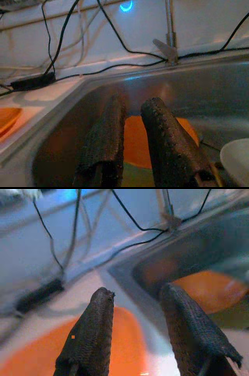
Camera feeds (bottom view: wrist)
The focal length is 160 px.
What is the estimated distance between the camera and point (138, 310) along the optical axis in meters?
0.271

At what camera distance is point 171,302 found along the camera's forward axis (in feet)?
0.272

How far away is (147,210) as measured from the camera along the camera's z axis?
513mm

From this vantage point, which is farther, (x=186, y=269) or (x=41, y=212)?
(x=186, y=269)

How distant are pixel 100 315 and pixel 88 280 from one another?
395mm

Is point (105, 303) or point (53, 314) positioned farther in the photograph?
point (53, 314)

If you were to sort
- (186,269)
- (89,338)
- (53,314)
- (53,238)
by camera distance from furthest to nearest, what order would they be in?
(186,269) → (53,238) → (53,314) → (89,338)

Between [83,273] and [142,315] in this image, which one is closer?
[142,315]

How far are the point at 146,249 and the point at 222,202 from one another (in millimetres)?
382

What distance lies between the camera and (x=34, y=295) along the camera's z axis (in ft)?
1.435

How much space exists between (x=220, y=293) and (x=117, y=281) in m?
0.281

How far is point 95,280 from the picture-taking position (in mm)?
439

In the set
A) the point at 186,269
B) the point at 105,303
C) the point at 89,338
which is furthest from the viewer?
the point at 186,269

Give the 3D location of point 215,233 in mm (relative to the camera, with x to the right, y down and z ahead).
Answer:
(295, -171, 515)

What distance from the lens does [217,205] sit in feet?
1.953

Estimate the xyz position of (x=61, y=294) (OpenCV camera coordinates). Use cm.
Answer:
(-18.0, 2.7, 44.0)

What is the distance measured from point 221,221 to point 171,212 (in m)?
0.162

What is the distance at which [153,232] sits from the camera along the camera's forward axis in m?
0.541

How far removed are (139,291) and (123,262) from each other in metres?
0.176

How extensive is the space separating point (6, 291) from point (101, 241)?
0.323 m

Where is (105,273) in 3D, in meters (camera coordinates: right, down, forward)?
(-0.061, -0.033, 0.457)

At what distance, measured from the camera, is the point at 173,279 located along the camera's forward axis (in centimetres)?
51.8

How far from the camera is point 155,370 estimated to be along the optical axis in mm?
175
